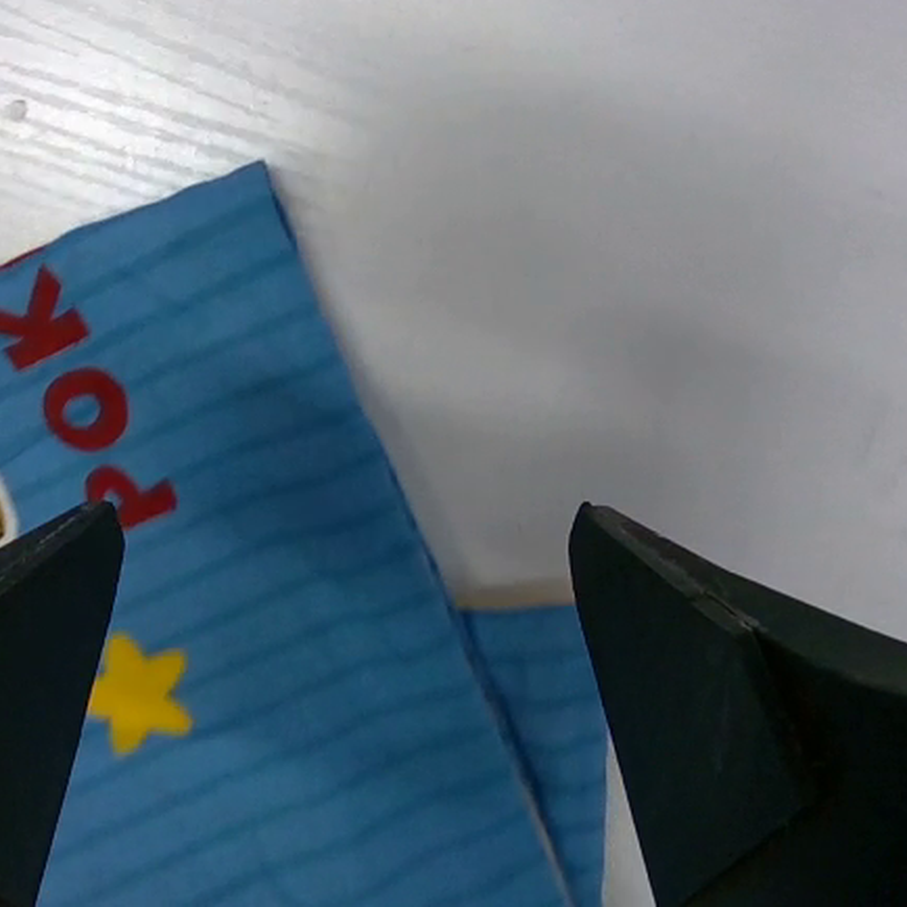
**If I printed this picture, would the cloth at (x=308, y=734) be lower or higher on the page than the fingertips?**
lower

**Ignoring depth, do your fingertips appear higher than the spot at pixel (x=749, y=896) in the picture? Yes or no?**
yes

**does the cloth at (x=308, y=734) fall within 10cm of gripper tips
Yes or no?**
yes

